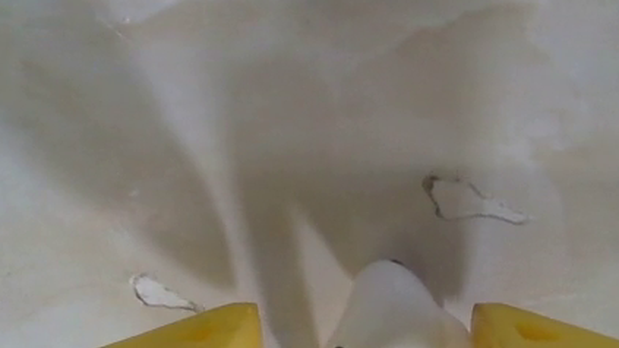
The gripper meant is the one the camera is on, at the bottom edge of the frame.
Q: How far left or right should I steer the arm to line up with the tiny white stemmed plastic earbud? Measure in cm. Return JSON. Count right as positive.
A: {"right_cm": 0.3}
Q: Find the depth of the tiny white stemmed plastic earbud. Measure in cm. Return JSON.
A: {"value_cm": 8.3}
